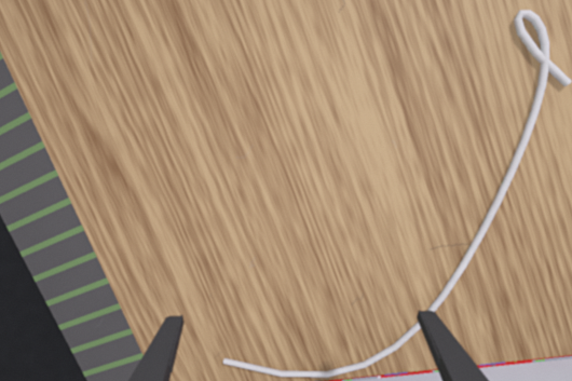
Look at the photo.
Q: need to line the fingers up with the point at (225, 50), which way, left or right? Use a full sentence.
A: From the hand's current position, the point at (225, 50) is to the left.
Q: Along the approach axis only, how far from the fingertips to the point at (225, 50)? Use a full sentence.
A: Ignoring sideways offset, the point at (225, 50) is ahead of the fingertips along the gripper's pointing direction by 4.8 inches.
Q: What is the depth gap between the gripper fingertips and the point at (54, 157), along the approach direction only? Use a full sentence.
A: Along the gripper's pointing direction, the point at (54, 157) lies ahead of the fingertips by 4.8 inches.
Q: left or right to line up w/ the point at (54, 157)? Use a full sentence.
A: To reach the point at (54, 157), the hand has to go left.
